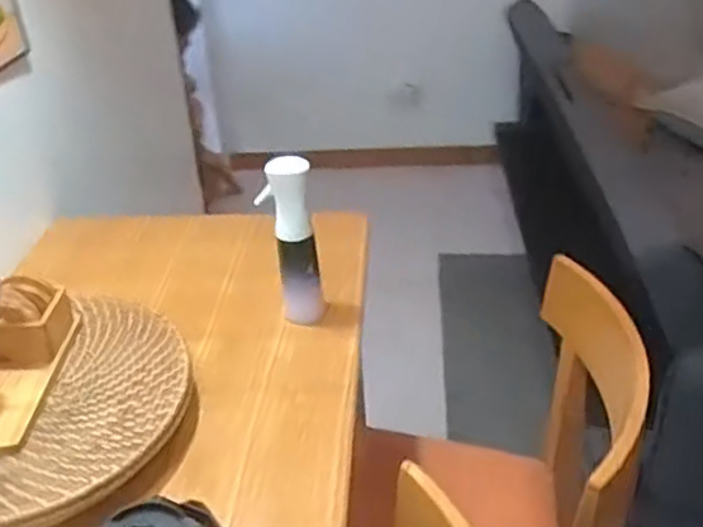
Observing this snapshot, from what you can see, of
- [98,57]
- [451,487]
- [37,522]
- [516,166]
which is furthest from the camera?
[516,166]

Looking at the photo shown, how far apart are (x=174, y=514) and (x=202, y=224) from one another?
0.573 m

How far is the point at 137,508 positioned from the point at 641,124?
1.644 metres

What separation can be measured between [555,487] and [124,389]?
0.650 m

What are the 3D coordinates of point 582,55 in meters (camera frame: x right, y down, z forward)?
(0.709, -0.647, 2.395)

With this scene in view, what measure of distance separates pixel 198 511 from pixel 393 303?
1382 millimetres

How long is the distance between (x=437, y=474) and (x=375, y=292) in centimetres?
94.0

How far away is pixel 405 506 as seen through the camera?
2.572 ft

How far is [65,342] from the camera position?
94.0 centimetres

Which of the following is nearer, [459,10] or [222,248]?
[222,248]

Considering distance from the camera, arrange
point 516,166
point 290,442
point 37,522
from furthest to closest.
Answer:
1. point 516,166
2. point 290,442
3. point 37,522

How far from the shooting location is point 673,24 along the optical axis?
2610 mm

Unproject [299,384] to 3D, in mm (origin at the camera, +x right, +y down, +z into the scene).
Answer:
(-66, 150, 953)

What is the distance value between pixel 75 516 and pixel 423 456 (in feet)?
1.990

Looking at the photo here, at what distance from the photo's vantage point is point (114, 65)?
5.433 feet

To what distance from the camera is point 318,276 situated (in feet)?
3.458

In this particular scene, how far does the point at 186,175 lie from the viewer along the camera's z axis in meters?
2.111

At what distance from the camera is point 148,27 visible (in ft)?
5.799

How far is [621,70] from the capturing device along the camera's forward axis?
236.3 cm

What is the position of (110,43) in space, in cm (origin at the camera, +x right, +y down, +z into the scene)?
(-53.1, -48.4, 161.9)

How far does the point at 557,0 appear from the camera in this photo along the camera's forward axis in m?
2.651

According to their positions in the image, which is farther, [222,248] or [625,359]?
[222,248]

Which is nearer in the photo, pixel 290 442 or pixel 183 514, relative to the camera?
pixel 183 514
